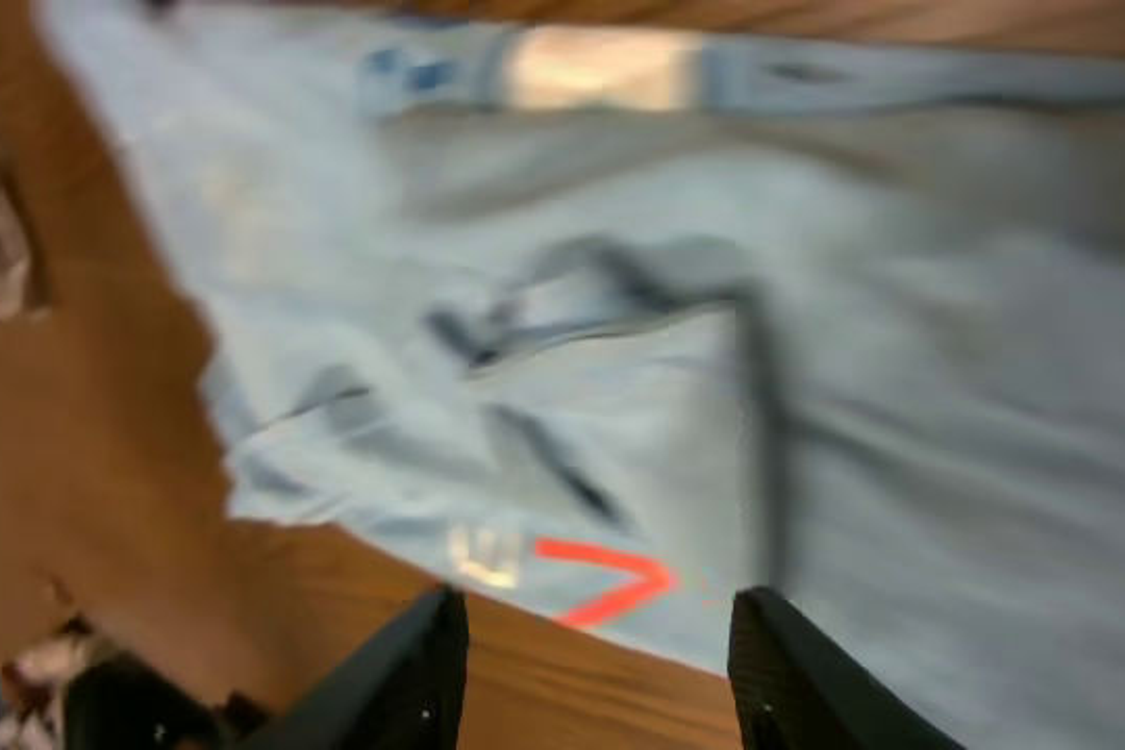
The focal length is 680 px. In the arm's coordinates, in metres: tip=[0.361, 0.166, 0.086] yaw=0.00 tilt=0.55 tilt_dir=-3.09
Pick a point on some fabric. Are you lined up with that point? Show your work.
Fabric: pixel (711, 346)
Going straight down, the gripper lands at: (797, 372)
Offset right in the image ≈ -0.018 m
Offset up in the image ≈ 0.007 m
Image right, in the arm's axes = (cos(yaw), sin(yaw)) = (cos(0.00), sin(0.00)) = (1.000, 0.000)
Image up, in the arm's axes = (-sin(yaw), cos(yaw)) = (0.000, 1.000)
Move = offset right × image right + offset up × image up = -0.018 × (1.000, 0.000) + 0.007 × (0.000, 1.000) = (-0.018, 0.007) m
Target = tip + move = (0.361, 0.166) + (-0.018, 0.007) = (0.343, 0.173) m
Length of the move = √((-0.018)² + 0.007²) = 0.019 m
Lined up (within 0.02 m)? 0.019 < 0.02, so yes
